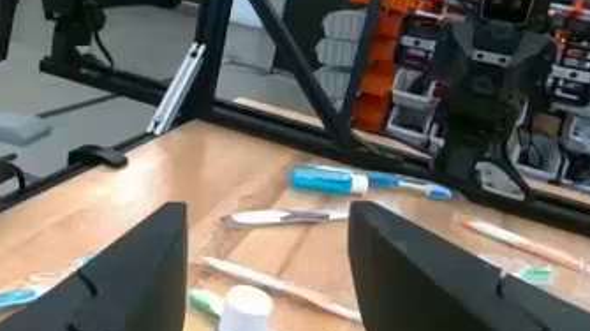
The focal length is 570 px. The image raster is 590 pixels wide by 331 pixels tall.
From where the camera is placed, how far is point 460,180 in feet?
2.49

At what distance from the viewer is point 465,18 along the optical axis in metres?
0.59

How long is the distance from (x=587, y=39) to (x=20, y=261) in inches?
87.42

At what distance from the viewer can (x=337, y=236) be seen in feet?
1.86

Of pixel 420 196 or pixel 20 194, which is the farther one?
pixel 420 196

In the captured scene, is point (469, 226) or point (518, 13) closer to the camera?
point (518, 13)

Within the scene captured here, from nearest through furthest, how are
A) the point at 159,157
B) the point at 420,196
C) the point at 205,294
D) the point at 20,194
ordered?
the point at 205,294 → the point at 20,194 → the point at 159,157 → the point at 420,196

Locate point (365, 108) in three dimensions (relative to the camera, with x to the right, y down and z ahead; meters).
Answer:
(0.315, -0.269, 2.685)

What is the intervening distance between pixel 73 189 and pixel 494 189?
20.18 inches

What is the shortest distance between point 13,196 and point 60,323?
0.46m

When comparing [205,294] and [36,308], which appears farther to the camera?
[205,294]

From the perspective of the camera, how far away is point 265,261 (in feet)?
1.58

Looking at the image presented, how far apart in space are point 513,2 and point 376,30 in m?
2.19

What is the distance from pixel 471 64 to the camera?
0.58 m

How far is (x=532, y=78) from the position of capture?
0.56 meters

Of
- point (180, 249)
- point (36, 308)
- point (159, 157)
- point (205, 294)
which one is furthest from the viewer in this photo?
point (159, 157)

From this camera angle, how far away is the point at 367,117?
267.2cm

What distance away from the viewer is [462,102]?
0.72m

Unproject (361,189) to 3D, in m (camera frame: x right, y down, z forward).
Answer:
(0.075, 0.026, 0.680)

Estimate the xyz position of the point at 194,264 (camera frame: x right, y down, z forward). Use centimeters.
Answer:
(-8.1, 7.9, 45.2)

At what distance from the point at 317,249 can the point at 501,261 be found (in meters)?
0.20

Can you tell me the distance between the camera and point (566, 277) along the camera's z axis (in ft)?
2.00

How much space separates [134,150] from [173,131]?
0.345 ft
